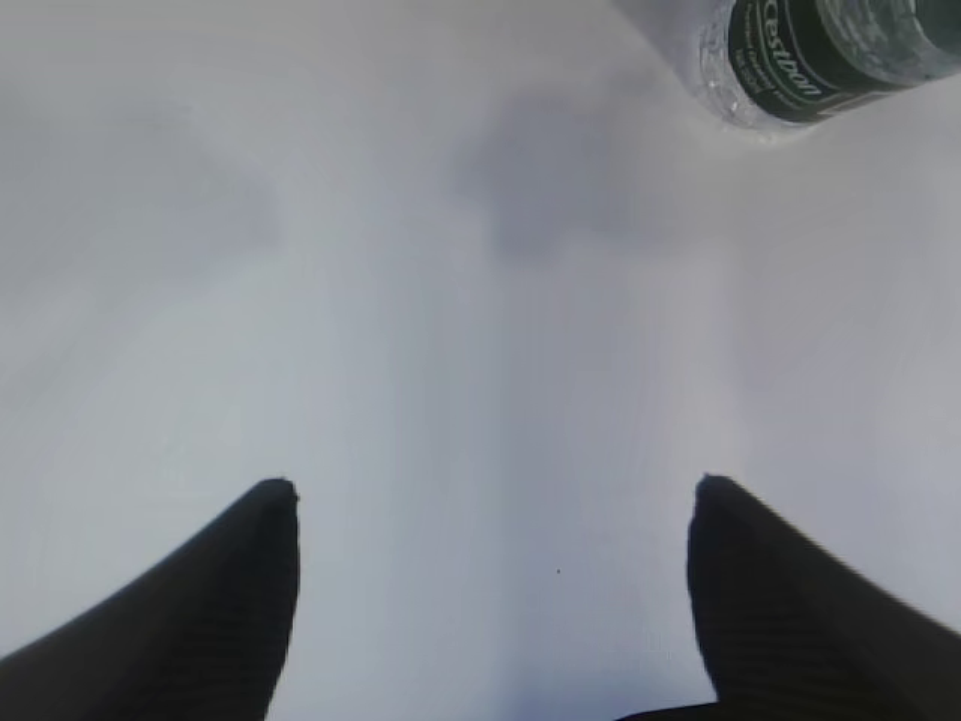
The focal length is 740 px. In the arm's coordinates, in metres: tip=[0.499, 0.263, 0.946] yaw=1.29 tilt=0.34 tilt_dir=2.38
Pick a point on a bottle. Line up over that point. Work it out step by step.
Bottle: pixel (786, 63)
Going straight down, the gripper lands at: (421, 391)
Offset right in the picture ≈ 0.109 m
Offset up in the picture ≈ 0.109 m
Picture right, in the arm's axes = (cos(yaw), sin(yaw)) = (cos(1.29), sin(1.29)) = (0.277, 0.961)
Picture up, in the arm's axes = (-sin(yaw), cos(yaw)) = (-0.961, 0.277)
Move = offset right · picture right + offset up · picture up = 0.109 · (0.277, 0.961) + 0.109 · (-0.961, 0.277) = (-0.075, 0.135) m
Goal = tip + move = (0.499, 0.263) + (-0.075, 0.135) = (0.424, 0.398) m
Length of the move = √((-0.075)² + 0.135²) = 0.154 m
Lined up to begin with (within 0.02 m)? 0.154 ≥ 0.02, so no
